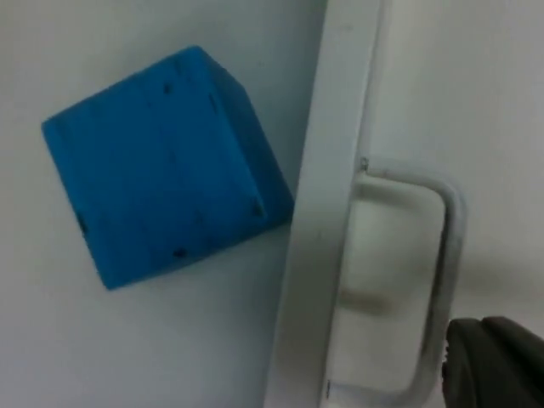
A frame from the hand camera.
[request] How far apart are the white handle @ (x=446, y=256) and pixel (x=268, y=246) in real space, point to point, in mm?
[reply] Around 61 mm.
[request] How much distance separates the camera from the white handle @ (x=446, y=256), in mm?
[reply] Around 168 mm.
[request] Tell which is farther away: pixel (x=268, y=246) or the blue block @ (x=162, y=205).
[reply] Pixel (x=268, y=246).
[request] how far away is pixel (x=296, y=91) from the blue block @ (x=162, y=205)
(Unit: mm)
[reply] Around 70 mm.
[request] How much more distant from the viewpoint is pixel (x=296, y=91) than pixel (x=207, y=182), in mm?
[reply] Around 44 mm.
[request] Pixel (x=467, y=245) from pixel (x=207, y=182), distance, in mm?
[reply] Around 85 mm.
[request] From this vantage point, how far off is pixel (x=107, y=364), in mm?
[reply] Around 206 mm.
